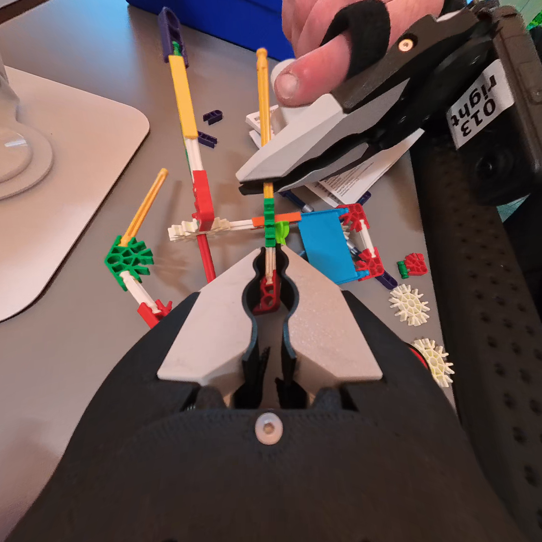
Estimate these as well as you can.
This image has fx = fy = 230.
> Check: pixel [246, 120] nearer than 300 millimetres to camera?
Yes
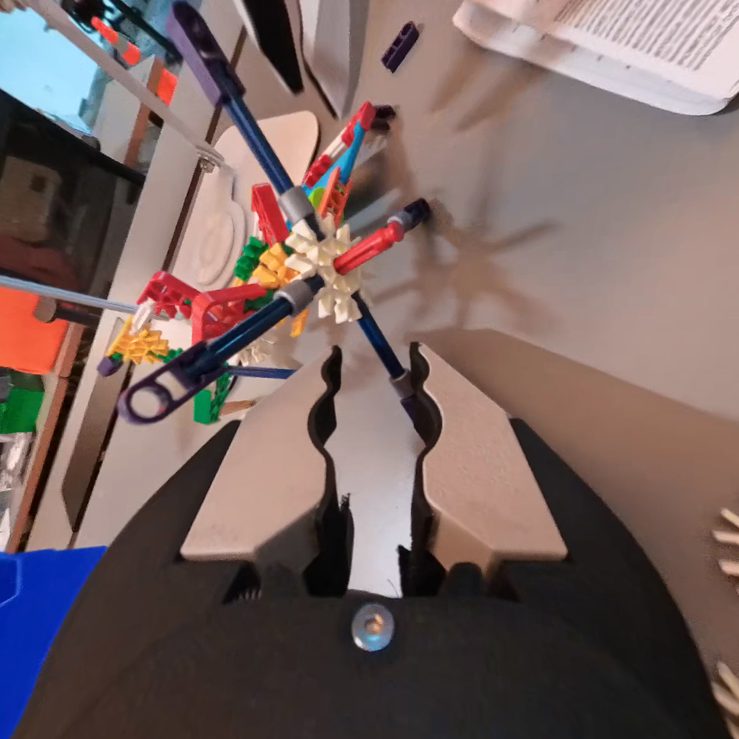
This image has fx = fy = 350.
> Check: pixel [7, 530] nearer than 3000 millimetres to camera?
Yes
